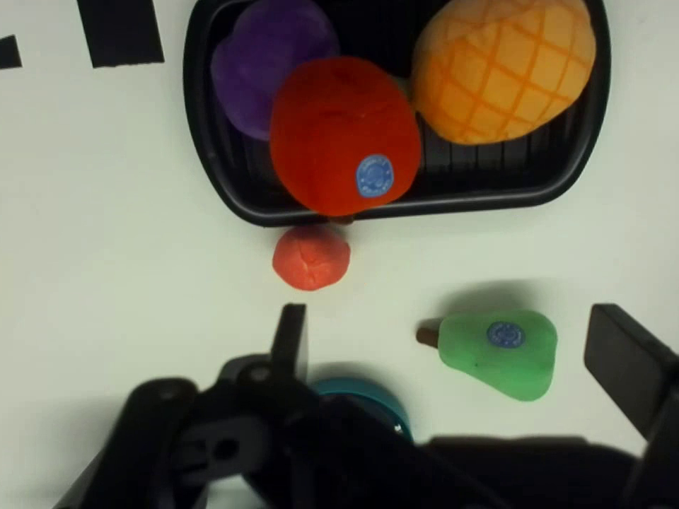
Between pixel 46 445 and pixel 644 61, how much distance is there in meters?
0.569

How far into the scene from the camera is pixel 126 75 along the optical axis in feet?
1.156

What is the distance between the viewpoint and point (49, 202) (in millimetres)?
389

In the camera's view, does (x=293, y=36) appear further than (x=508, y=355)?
No

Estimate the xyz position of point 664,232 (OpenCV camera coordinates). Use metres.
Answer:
(0.228, -0.015, 0.363)

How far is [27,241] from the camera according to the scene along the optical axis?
1.320 feet

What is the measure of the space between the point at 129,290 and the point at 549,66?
33.4 cm

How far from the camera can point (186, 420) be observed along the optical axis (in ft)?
0.333

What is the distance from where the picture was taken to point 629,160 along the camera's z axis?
34.7 centimetres

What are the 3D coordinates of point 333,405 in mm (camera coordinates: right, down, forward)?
(-1, 28, 97)

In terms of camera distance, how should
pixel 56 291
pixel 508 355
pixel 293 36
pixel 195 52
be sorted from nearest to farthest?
1. pixel 293 36
2. pixel 195 52
3. pixel 508 355
4. pixel 56 291

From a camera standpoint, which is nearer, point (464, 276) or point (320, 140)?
point (320, 140)

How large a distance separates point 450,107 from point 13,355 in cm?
40.9

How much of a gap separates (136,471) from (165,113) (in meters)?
0.316

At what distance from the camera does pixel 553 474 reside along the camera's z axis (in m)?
0.087

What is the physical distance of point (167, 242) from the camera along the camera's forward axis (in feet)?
1.291

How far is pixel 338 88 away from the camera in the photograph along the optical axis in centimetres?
24.3

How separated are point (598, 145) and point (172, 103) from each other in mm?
289

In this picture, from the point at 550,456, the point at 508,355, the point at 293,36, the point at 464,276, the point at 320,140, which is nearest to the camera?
the point at 550,456

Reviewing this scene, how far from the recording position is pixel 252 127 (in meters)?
0.307

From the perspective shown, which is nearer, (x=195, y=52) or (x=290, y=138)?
(x=290, y=138)

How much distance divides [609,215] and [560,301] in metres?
0.072

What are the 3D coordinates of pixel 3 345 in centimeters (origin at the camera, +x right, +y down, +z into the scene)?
(-28.3, 7.7, 43.9)
